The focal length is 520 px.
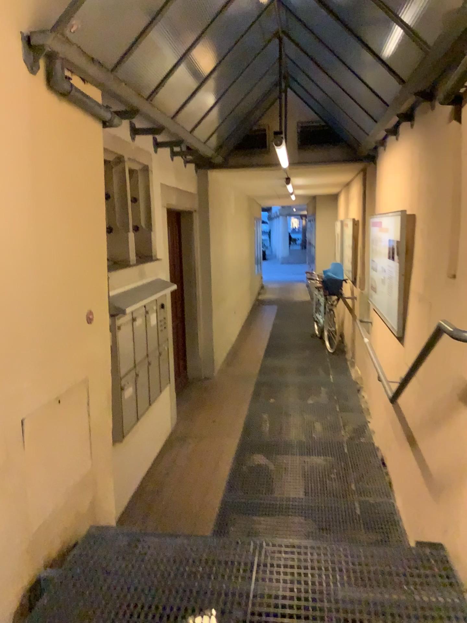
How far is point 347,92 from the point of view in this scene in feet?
12.9

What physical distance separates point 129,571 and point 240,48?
334 cm

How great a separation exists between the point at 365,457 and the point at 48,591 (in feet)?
9.38

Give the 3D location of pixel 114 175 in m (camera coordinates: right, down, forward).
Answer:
(-0.89, -0.98, 3.89)

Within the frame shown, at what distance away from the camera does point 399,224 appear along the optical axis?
12.1 ft

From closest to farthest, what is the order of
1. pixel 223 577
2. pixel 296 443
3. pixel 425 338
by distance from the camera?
pixel 223 577, pixel 425 338, pixel 296 443

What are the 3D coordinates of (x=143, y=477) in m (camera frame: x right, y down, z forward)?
(-0.68, 1.32, 3.96)

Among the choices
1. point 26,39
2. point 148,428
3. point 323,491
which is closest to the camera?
point 26,39

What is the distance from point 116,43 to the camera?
7.82ft

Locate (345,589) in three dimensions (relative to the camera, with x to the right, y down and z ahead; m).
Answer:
(0.45, 1.12, 2.04)

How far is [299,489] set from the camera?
3.79 metres

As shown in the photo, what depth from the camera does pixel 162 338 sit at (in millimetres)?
4469

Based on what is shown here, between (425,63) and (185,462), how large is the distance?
3275 mm

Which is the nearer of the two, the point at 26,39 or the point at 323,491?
the point at 26,39

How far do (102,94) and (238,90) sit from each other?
2066mm

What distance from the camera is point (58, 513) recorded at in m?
2.34

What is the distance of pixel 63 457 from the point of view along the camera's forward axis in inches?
93.7

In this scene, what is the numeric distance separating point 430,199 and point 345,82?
143 centimetres

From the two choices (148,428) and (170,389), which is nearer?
(148,428)

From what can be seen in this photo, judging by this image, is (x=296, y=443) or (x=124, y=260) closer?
(x=124, y=260)

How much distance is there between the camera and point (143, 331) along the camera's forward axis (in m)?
3.80

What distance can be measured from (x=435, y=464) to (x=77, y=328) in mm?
1951

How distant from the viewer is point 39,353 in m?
2.14
